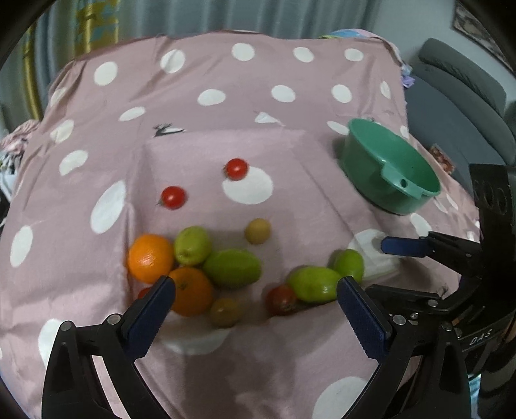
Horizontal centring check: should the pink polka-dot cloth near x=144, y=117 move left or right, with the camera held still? right
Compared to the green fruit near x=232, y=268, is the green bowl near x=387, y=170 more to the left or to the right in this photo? right
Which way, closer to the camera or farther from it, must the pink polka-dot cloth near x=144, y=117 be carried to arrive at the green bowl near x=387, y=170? closer
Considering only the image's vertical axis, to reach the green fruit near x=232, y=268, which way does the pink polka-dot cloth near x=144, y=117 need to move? down
